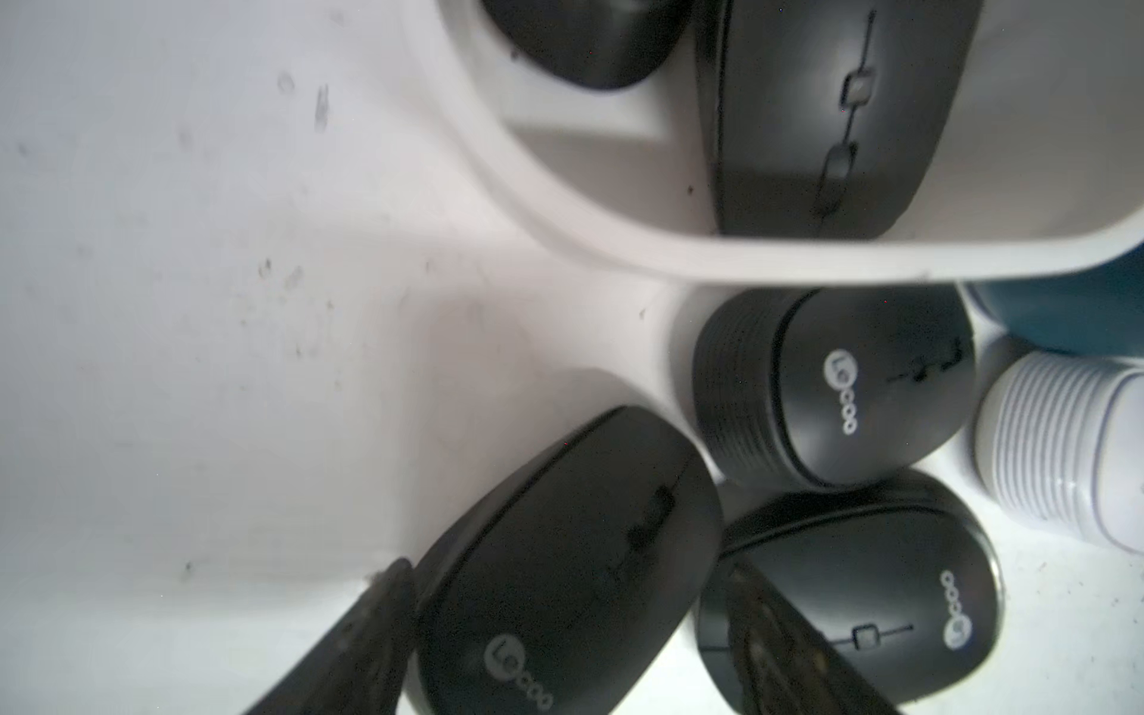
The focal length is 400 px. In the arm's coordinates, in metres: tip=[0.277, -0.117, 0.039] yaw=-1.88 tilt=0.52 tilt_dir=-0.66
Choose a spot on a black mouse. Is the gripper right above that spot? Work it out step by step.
Black mouse: pixel (557, 588)
Where the gripper would land: (569, 576)
Error right in the picture ≈ -0.003 m
Error up in the picture ≈ -0.001 m
Picture right, in the arm's axes = (cos(yaw), sin(yaw)) = (cos(-1.88), sin(-1.88)) = (-0.304, -0.953)
Picture up, in the arm's axes = (-sin(yaw), cos(yaw)) = (0.953, -0.304)
Move = error right × picture right + error up × picture up = -0.003 × (-0.304, -0.953) + (-0.001) × (0.953, -0.304) = (0.000, 0.003) m
New position = tip + move = (0.277, -0.117) + (0.000, 0.003) = (0.277, -0.114) m
Length of the move = √(0.000² + 0.003²) = 0.003 m
Lined up (within 0.02 m)? 0.003 < 0.02, so yes
